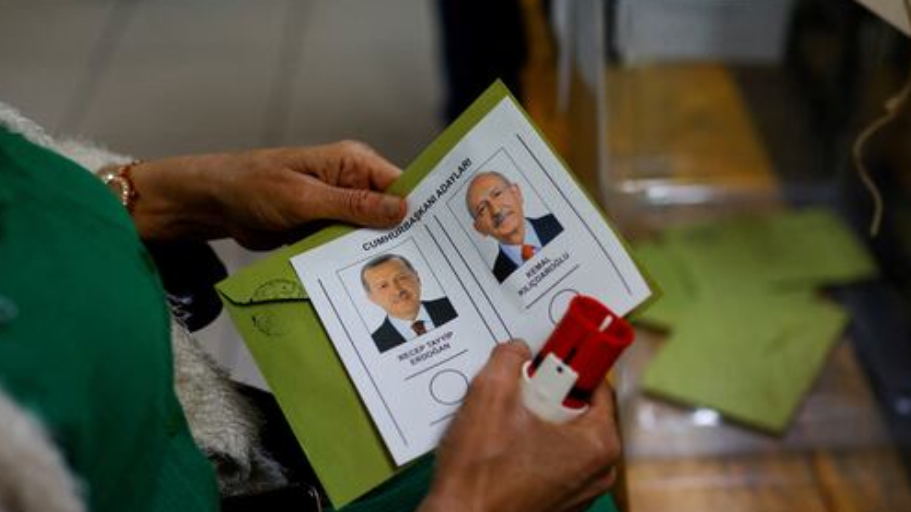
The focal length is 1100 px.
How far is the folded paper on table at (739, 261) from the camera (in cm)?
150.1
